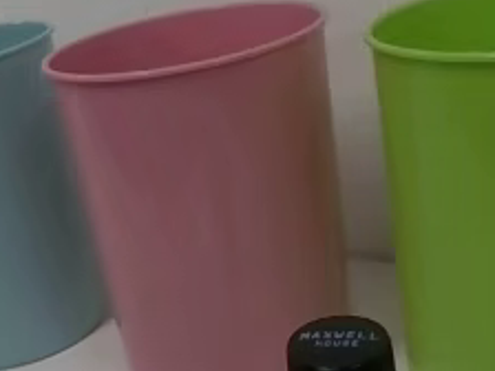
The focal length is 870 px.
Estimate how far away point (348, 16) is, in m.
0.614
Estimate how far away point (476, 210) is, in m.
0.380
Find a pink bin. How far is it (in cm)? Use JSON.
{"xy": [211, 182], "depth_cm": 45.1}
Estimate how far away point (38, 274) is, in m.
0.614
